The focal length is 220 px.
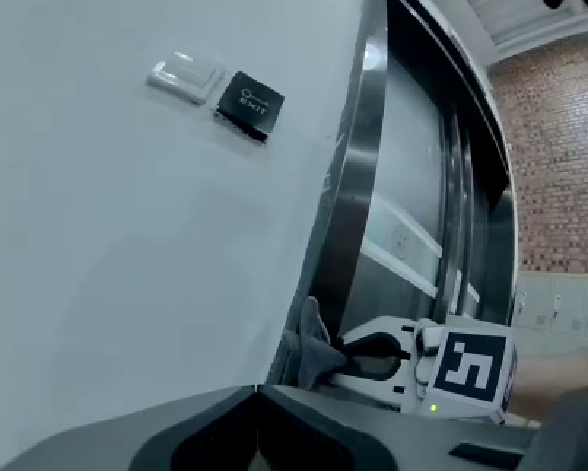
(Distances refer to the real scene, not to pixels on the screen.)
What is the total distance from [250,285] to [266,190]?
0.135 meters

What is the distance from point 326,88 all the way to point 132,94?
1.124ft

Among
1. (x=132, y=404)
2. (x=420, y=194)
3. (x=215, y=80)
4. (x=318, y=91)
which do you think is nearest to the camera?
(x=132, y=404)

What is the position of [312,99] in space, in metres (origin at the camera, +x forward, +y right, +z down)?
(0.383, 0.039, -0.249)

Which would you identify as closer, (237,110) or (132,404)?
(132,404)

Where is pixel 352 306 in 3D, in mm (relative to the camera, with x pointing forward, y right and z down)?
(641, 180, 213)

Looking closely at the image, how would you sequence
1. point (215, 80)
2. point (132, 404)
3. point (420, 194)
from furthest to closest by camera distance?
point (420, 194) > point (215, 80) > point (132, 404)

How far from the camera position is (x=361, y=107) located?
38.7cm

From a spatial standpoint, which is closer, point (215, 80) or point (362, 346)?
point (362, 346)

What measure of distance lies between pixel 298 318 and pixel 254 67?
0.401m

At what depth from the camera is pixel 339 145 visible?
377 millimetres

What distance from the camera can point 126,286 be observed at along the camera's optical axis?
200 mm

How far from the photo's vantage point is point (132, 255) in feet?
0.685

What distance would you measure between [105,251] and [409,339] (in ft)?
1.143

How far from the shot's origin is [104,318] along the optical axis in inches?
7.12

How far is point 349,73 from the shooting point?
0.459 meters

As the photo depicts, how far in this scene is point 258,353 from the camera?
274 mm

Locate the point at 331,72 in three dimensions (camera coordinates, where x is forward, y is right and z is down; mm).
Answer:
(427, 87, -349)

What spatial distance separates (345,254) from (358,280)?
38.0 cm

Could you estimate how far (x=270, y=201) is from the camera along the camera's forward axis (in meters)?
0.312

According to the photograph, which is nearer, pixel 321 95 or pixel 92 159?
pixel 92 159

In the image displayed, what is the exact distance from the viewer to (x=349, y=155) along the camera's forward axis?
1.150ft

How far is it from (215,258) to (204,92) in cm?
23.3
